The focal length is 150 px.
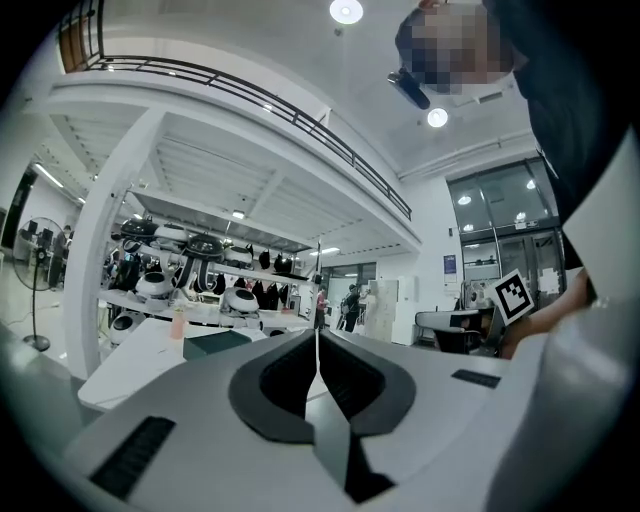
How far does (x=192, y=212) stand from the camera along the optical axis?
104.1 centimetres

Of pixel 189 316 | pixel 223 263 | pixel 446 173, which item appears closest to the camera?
pixel 189 316

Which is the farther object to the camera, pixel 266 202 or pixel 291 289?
pixel 266 202

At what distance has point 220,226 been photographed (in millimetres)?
1364

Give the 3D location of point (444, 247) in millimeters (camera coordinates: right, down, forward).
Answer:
(3157, -214, 3116)

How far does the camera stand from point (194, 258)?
924 mm

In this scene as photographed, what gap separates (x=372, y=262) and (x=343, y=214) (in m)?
2.61

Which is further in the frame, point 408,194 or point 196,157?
point 408,194

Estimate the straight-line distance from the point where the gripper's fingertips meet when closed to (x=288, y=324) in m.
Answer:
1.39

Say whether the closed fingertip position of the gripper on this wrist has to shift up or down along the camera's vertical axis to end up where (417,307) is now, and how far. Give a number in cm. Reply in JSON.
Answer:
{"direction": "down", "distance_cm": 121.2}

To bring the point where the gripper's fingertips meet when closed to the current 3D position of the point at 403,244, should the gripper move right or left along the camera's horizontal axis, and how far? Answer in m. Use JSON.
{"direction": "right", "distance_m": 2.055}

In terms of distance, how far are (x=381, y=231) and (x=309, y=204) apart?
1512 millimetres

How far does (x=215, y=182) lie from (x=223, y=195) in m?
0.39

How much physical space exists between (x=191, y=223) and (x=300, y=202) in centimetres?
180.9

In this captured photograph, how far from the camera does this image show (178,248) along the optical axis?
893 mm

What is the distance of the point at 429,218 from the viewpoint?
355.1 centimetres

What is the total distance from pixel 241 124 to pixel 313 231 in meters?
2.97

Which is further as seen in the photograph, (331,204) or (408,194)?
(408,194)

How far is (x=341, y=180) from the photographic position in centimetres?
189.0

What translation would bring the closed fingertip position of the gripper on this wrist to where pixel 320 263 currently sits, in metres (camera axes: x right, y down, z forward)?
(0.023, 0.029, 1.548)

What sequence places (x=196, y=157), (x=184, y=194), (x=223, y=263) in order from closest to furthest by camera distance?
(x=223, y=263)
(x=196, y=157)
(x=184, y=194)

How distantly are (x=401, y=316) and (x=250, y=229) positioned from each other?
3734 millimetres

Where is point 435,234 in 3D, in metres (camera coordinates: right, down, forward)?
(3.080, -0.565, 3.350)

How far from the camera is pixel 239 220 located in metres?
1.19

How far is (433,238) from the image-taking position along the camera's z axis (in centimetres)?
338.1

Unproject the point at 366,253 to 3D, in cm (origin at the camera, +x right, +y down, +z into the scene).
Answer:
(162.5, -8.5, 489.0)

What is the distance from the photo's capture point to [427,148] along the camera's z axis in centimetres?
305.2
